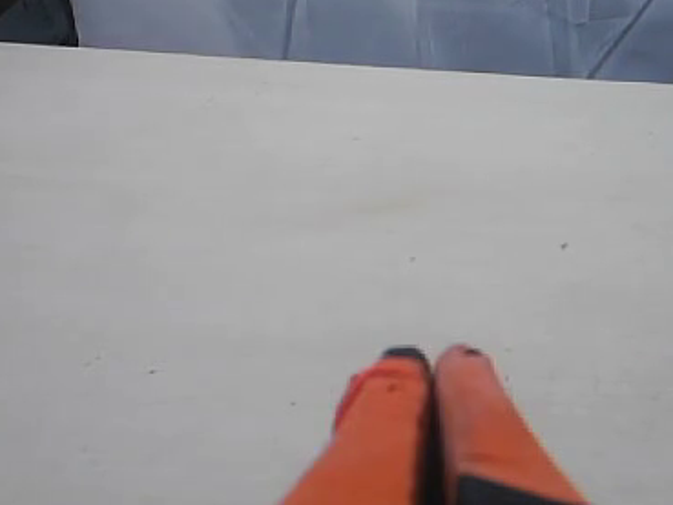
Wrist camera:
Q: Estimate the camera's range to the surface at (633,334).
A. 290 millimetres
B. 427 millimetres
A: B
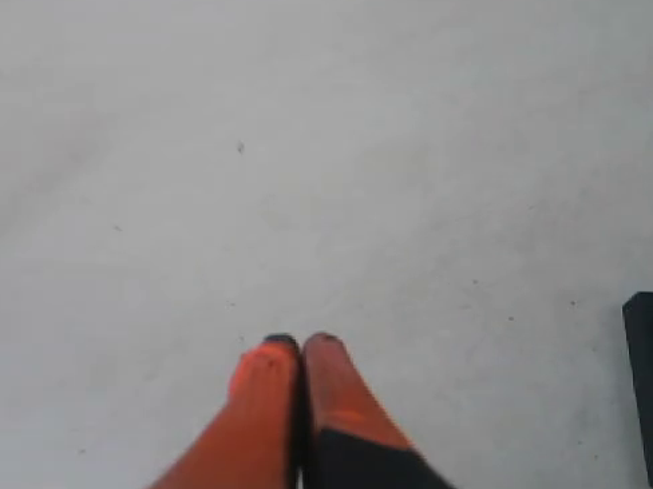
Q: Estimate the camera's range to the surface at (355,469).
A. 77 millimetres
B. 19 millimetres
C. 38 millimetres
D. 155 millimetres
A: A
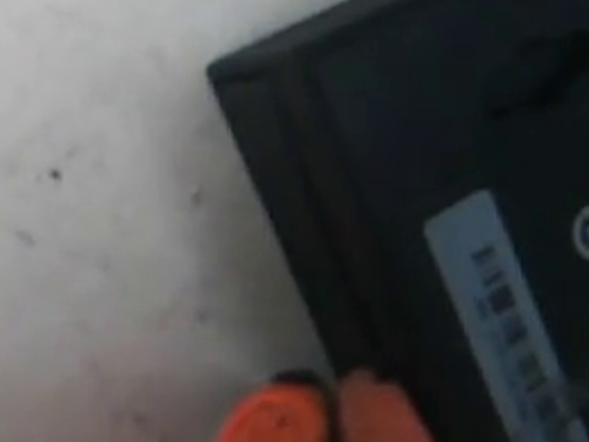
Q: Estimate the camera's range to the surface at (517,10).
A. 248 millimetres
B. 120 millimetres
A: B
